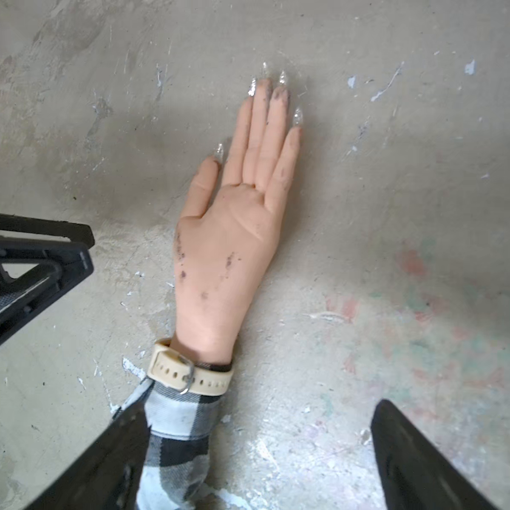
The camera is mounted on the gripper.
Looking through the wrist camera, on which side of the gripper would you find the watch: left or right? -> left
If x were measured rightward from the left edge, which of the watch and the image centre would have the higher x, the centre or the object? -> the centre
